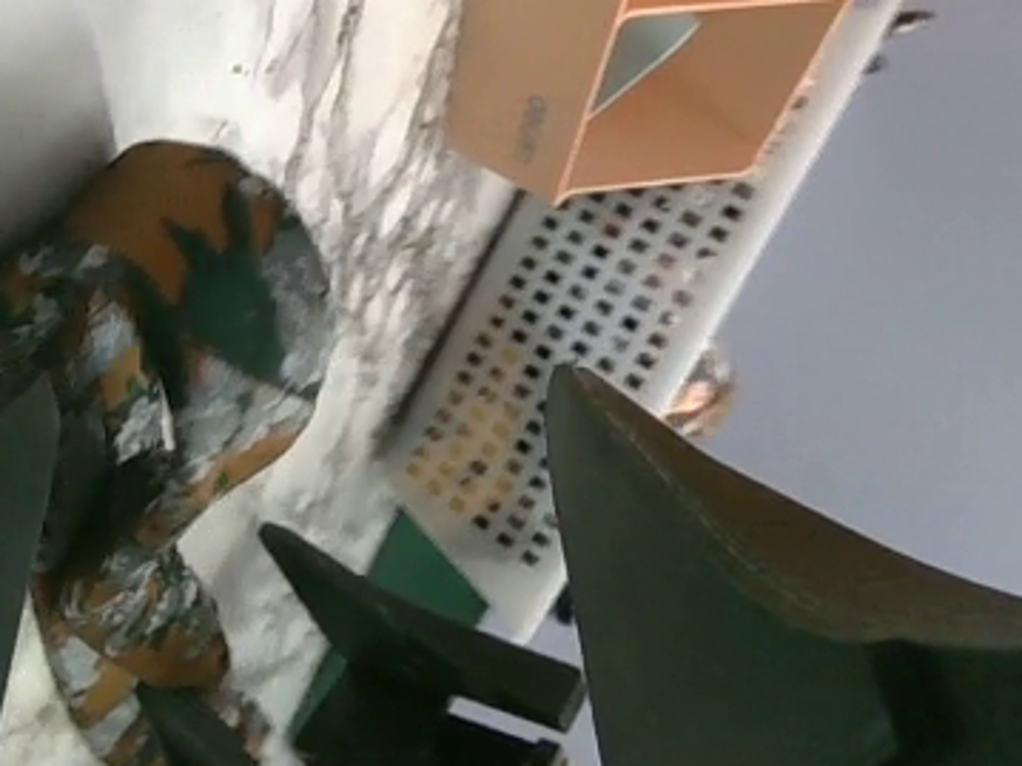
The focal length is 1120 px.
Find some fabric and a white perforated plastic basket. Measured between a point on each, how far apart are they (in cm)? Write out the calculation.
Fabric: pixel (166, 306), depth ≈ 16.4 cm
White perforated plastic basket: pixel (616, 283), depth ≈ 49.6 cm
Gap across the image ≈ 14.5 cm
Depth gap = 49.6 − 16.4 = 33.2 cm
Straight-line distance = √(gap across the image² + depth gap²) = √(14.5² + 33.2²) = 36.2 cm
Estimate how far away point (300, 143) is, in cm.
25.5
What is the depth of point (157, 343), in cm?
16.5
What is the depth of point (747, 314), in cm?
87.0
